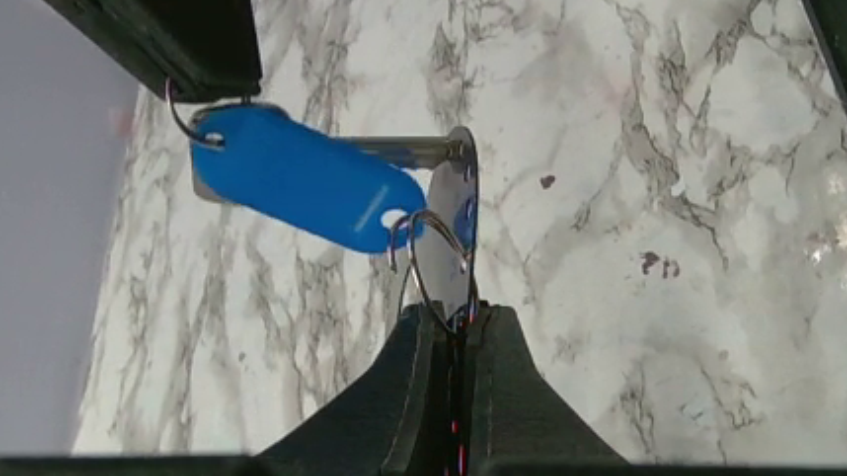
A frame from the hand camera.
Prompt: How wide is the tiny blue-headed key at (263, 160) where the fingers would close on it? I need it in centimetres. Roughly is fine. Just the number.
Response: 2

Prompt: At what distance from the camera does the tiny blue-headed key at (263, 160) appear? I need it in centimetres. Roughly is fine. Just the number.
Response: 15

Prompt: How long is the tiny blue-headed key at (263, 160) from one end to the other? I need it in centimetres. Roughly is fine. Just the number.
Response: 4

